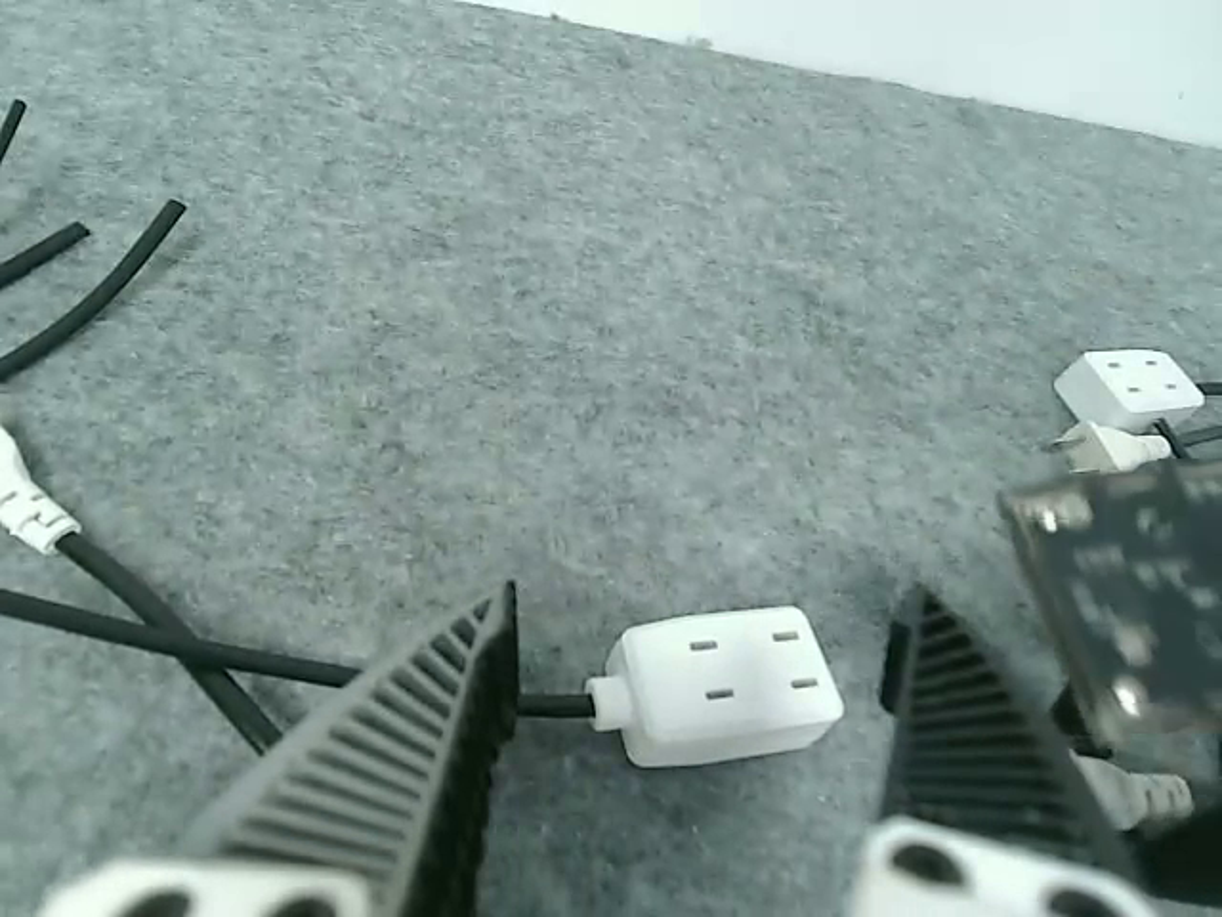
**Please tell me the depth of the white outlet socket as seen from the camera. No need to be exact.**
19 cm

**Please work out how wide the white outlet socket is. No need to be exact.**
3 cm

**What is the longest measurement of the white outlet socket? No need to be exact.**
5 cm

